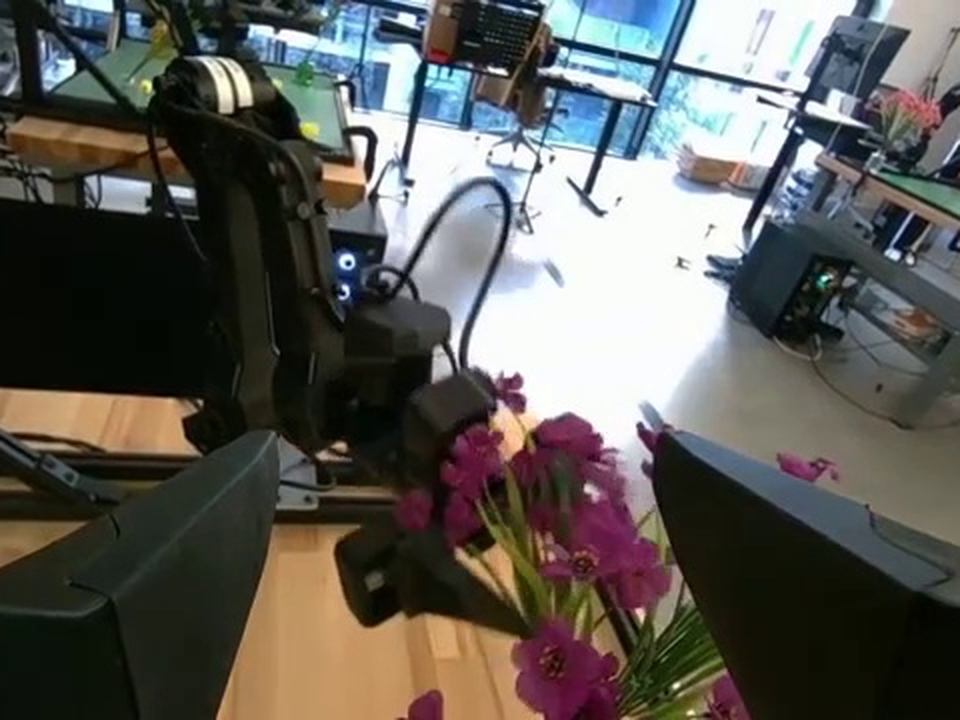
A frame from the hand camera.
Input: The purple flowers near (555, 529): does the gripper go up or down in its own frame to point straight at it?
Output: down
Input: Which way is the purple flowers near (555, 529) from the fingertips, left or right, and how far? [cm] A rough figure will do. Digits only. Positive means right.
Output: 6
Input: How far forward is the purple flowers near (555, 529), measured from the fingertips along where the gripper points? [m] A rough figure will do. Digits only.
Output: 0.21
